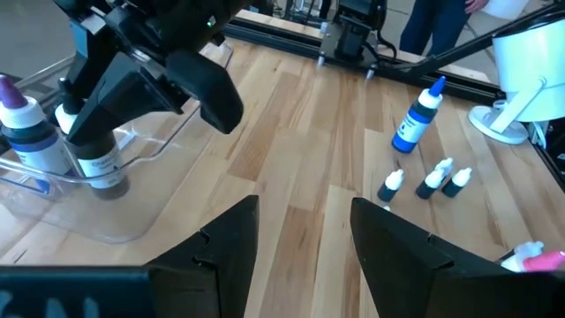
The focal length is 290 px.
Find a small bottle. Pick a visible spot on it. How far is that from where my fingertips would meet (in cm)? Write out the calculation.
Where the fingertips would meet: at (310, 211), depth ≈ 11.0 cm
Small bottle: at (393, 182), depth ≈ 34.3 cm
Ahead = object depth - fingertip depth = 34.3 - 11.0 = 23.3 cm
Right of the fingertips ≈ 12.1 cm
Down from the fingertips ≈ 0.6 cm
Distance = √(ahead² + right² + down²) = √(23.3² + 12.1² + 0.6²) = 26.3 cm
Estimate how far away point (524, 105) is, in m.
0.462
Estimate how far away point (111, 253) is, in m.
0.259
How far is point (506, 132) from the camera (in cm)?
51.8
